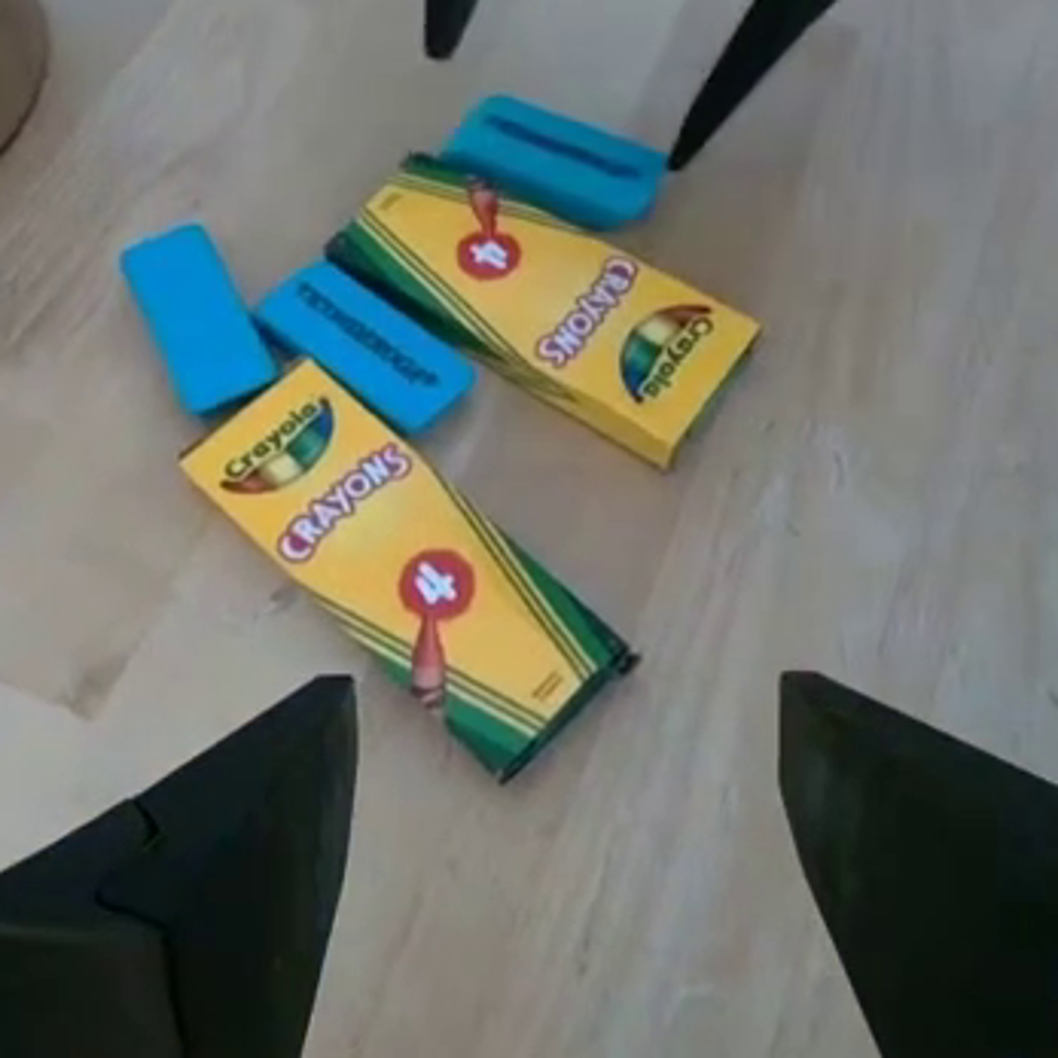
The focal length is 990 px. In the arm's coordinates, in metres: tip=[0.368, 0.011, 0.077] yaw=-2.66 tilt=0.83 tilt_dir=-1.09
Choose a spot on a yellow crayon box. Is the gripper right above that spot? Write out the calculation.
Yellow crayon box: at (483, 635)
Where the gripper would land: (525, 846)
Gap right in the image ≈ -0.007 m
Gap up in the image ≈ 0.035 m
Image right, in the arm's axes = (cos(yaw), sin(yaw)) = (cos(-2.66), sin(-2.66)) = (-0.886, -0.463)
Image up, in the arm's axes = (-sin(yaw), cos(yaw)) = (0.463, -0.886)
Move = gap right × image right + gap up × image up = -0.007 × (-0.886, -0.463) + 0.035 × (0.463, -0.886) = (0.022, -0.028) m
New position = tip + move = (0.368, 0.011) + (0.022, -0.028) = (0.390, -0.017) m
Length of the move = √(0.022² + (-0.028)²) = 0.036 m
Lined up (within 0.02 m)? 0.036 ≥ 0.02, so no
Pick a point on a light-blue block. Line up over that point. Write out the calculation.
Light-blue block: at (211, 346)
Where the gripper would land: (525, 846)
Gap right in the image ≈ -0.068 m
Gap up in the image ≈ 0.108 m
Image right, in the arm's axes = (cos(yaw), sin(yaw)) = (cos(-2.66), sin(-2.66)) = (-0.886, -0.463)
Image up, in the arm's axes = (-sin(yaw), cos(yaw)) = (0.463, -0.886)
Move = gap right × image right + gap up × image up = -0.068 × (-0.886, -0.463) + 0.108 × (0.463, -0.886) = (0.110, -0.064) m
New position = tip + move = (0.368, 0.011) + (0.110, -0.064) = (0.478, -0.053) m
Length of the move = √(0.110² + (-0.064)²) = 0.127 m
Lined up before the move (within 0.02 m)? 0.127 ≥ 0.02, so no
